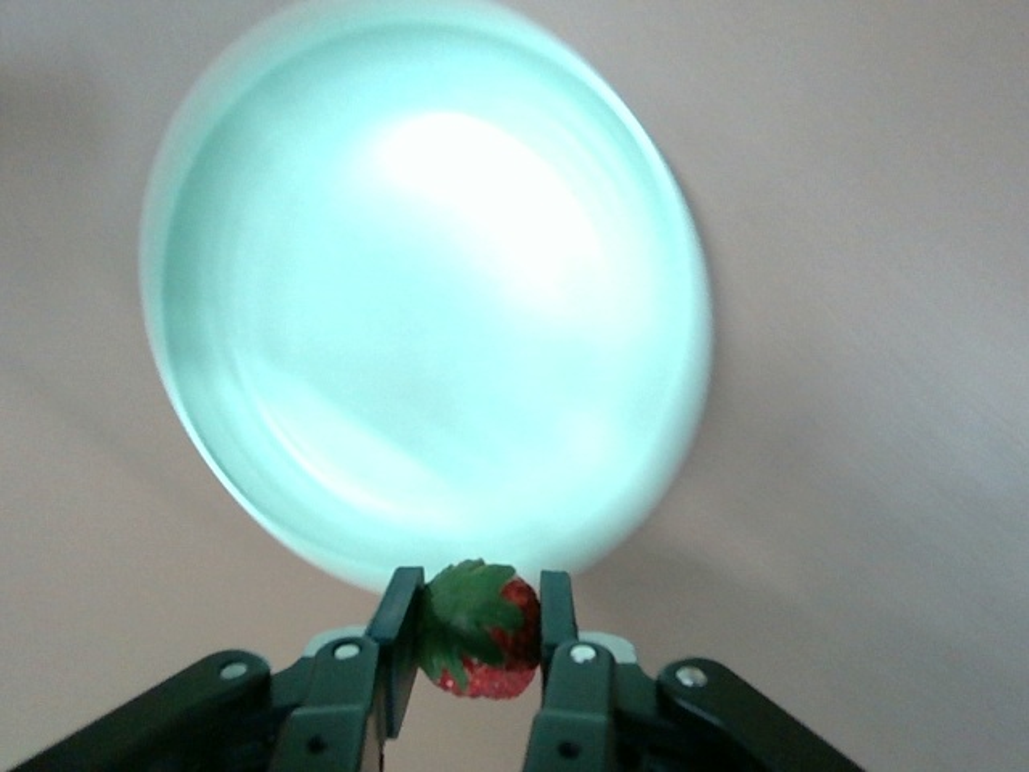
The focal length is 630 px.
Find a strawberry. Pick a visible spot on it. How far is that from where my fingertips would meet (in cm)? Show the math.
Where the fingertips would meet: pixel (480, 628), depth ≈ 16.4 cm
Strawberry: pixel (479, 610), depth ≈ 13.8 cm
Forward = object depth − fingertip depth = 13.8 − 16.4 = -2.6 cm
Right of the fingertips ≈ 0.2 cm
Down from the fingertips ≈ -1.4 cm
Distance = √(forward² + right² + down²) = √((-2.6)² + 0.2² + (-1.4)²) = 3.0 cm
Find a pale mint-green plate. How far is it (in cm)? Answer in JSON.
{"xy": [426, 304], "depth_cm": 22.5}
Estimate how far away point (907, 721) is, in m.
0.226
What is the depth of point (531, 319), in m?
0.218
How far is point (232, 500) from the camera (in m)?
0.273
